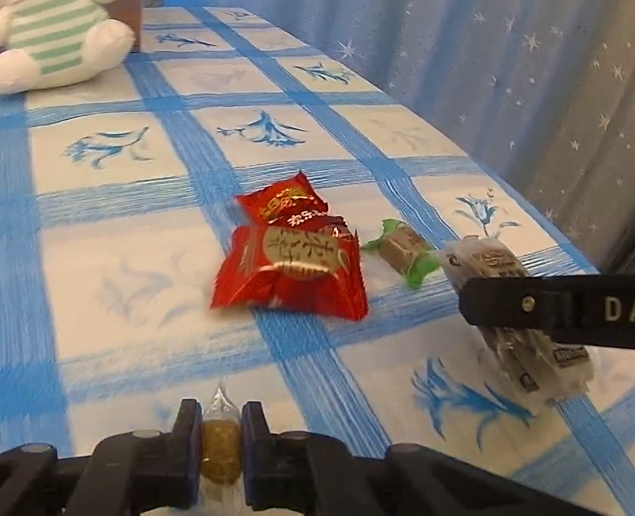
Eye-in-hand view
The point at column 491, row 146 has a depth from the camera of 94 centimeters.
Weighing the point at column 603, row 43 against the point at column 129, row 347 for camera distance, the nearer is the point at column 129, row 347.
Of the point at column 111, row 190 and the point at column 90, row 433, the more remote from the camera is the point at column 111, row 190.
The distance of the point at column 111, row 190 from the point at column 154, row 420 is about 14 centimeters.
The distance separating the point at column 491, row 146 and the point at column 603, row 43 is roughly 35 centimeters.
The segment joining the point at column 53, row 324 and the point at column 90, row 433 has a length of 6 centimeters.
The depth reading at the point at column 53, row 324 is 19 centimeters.
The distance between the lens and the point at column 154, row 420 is 17 centimeters.
